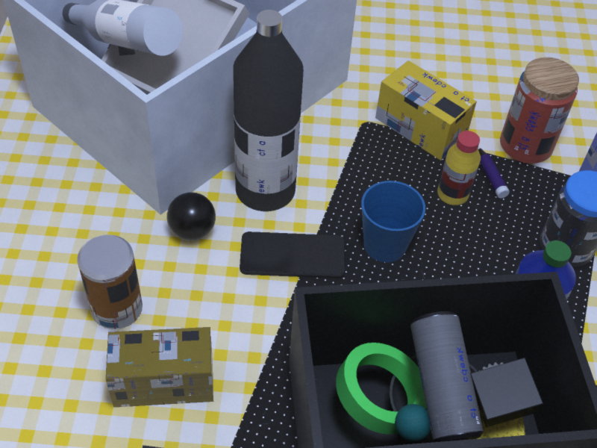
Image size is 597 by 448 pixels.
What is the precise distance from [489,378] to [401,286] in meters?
0.137

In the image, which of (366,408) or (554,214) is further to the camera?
(554,214)

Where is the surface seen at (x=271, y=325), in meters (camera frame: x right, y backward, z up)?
(-0.035, -1.119, -0.131)

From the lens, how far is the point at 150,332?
3.342 feet

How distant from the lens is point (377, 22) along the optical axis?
1.501m

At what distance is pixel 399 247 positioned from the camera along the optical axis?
1153 mm

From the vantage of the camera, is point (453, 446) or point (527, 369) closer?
point (453, 446)

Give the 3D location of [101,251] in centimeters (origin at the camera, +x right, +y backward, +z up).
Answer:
(-23.6, -102.9, -3.3)

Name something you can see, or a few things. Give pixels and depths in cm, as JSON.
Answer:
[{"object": "cup", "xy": [390, 213], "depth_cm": 119.8}]

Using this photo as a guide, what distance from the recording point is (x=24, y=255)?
3.831ft

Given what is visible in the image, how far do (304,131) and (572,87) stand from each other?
0.399 meters

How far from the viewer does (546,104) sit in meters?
1.208

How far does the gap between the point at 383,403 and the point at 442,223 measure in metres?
0.301

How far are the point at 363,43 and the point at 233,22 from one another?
35.7 cm

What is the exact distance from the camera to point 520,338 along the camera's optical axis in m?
1.080

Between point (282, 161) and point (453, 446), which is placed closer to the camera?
point (453, 446)

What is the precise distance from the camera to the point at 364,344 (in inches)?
39.52

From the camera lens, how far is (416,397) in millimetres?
980
